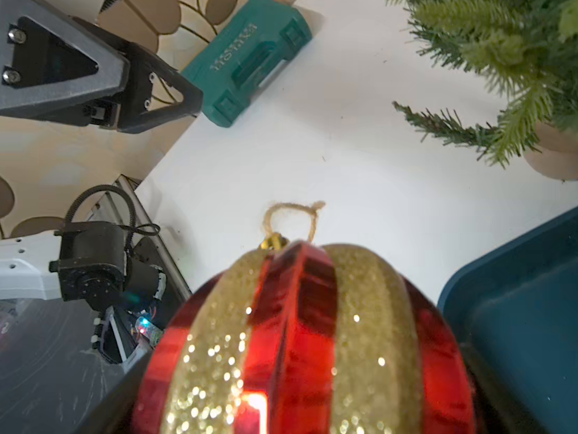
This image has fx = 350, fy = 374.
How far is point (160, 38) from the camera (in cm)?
71.4
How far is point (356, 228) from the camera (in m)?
0.422
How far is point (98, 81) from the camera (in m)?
0.194
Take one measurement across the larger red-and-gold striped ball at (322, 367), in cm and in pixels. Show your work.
Actual size: about 6.3 cm
Edge pixels: (148, 367), (463, 367)
Apparent size = 463 - 148 = 315 px
